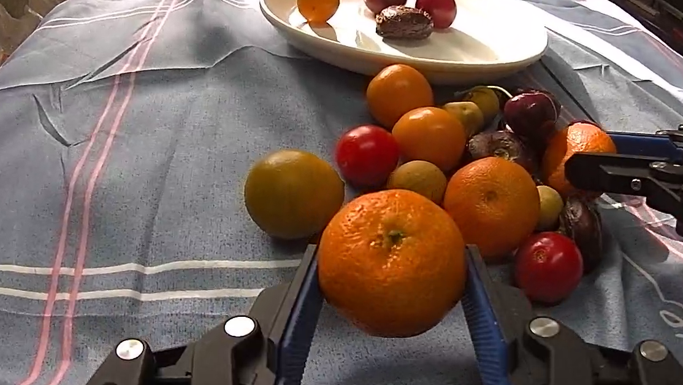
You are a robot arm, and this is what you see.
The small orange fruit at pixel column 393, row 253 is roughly 41 mm across.
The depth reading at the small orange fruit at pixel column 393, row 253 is 95 mm.
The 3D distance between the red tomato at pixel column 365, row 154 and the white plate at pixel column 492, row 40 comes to 220 mm.
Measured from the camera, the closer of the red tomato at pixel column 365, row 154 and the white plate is the red tomato.
